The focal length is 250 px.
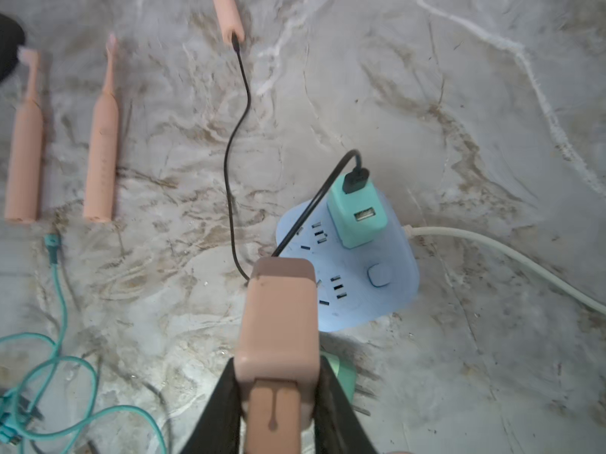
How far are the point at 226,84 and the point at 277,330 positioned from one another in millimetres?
276

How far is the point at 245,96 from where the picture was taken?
271 mm

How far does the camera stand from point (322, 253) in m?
0.203

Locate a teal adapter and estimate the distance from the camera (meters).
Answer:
(356,216), 0.162 meters

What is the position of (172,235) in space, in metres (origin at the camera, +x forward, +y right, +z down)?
(0.241, -0.130, 0.008)

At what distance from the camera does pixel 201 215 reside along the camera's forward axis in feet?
0.803

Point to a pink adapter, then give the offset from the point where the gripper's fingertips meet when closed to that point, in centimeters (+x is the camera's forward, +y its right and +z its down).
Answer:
(280, 322), offset (-1.4, 0.2, -2.2)

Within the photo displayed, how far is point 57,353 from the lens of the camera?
22.0 cm

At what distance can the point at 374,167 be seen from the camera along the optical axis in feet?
0.815

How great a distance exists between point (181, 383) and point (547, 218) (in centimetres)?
33.6

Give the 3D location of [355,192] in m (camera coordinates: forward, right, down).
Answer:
(0.164, 0.032, -0.020)

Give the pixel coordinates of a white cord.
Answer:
(510,251)

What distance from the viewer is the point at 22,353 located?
223mm

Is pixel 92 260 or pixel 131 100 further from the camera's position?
pixel 131 100

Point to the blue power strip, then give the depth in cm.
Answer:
(384, 299), 19.5 cm

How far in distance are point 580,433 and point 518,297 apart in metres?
0.089

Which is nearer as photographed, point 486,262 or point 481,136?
point 486,262

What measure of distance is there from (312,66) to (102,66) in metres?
0.257

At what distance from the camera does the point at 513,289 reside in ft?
0.729

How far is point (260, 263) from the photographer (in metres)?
0.103

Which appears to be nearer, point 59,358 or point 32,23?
point 59,358
